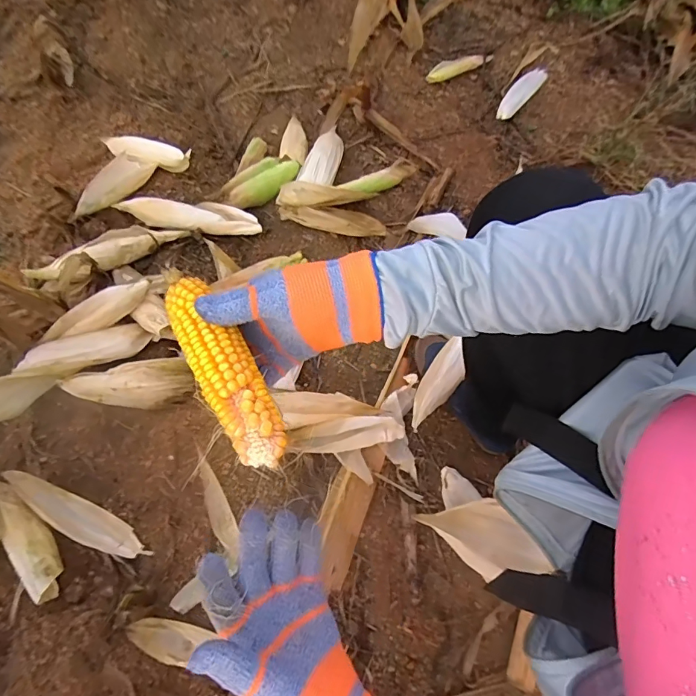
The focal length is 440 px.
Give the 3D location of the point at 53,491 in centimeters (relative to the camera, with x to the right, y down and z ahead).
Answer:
(-43.3, 21.1, 64.5)

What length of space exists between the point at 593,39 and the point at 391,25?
50.6 cm

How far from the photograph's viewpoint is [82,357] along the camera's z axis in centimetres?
73.6

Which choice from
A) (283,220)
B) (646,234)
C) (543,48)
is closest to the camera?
(646,234)

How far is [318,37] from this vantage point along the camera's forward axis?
122.9 centimetres

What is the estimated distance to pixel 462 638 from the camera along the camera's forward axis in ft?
2.043

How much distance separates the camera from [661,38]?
1023 mm

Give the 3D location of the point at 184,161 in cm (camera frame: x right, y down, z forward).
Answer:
(-35.7, -40.8, 96.0)

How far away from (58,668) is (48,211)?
0.777 metres

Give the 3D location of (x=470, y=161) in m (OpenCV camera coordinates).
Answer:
(0.262, -0.398, 0.938)

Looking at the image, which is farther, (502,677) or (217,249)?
(217,249)

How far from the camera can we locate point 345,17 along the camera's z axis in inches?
47.62

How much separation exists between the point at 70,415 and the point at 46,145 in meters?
0.657

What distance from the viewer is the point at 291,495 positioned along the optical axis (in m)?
0.694

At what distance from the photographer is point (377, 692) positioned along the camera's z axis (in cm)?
59.5

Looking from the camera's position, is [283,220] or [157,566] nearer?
[157,566]

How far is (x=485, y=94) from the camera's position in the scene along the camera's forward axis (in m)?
1.047

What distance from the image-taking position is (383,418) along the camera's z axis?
2.280 ft

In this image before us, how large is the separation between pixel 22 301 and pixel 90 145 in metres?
0.563

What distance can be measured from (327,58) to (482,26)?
423 mm

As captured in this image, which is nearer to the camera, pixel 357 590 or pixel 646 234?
pixel 646 234

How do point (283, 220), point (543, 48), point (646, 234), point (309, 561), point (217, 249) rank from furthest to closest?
point (543, 48), point (283, 220), point (217, 249), point (309, 561), point (646, 234)

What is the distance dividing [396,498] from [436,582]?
12.9 cm
